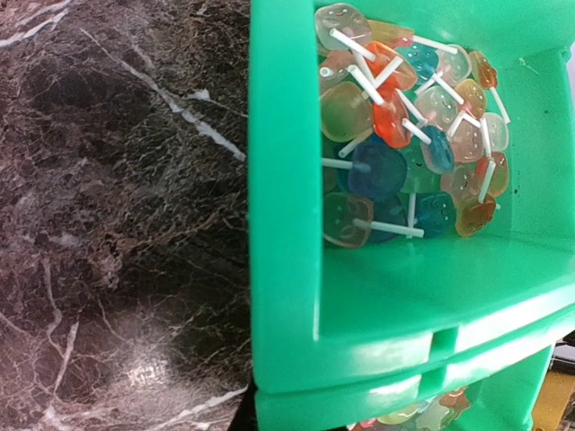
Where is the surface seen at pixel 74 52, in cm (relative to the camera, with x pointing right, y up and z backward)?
(-10.4, 8.3, -11.6)

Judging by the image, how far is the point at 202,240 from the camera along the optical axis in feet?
0.50

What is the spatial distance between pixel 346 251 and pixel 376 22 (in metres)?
0.10

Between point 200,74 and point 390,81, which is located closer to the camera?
point 390,81

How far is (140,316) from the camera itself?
0.451 ft

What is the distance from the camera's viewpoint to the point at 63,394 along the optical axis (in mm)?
114

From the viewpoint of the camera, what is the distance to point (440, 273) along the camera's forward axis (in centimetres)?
8.0

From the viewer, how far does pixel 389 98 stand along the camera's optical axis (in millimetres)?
111

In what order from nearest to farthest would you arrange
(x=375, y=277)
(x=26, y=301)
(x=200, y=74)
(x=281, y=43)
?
(x=281, y=43)
(x=375, y=277)
(x=26, y=301)
(x=200, y=74)

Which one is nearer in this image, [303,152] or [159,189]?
[303,152]

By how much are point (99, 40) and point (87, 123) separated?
0.05 meters

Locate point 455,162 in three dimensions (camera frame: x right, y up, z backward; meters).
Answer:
(0.083, 0.026, -0.128)

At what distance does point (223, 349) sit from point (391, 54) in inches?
6.60

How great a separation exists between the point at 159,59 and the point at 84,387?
6.90 inches

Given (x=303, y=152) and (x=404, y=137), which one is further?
(x=404, y=137)

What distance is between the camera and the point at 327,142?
0.12m

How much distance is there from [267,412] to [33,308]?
131mm

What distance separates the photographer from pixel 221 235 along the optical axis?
0.517ft

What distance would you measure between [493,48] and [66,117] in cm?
21.9

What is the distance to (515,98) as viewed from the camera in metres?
0.13

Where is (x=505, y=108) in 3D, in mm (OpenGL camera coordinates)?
(127, 61, -135)

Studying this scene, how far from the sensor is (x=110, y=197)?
0.428ft

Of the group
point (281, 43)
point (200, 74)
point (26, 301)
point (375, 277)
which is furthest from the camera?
point (200, 74)
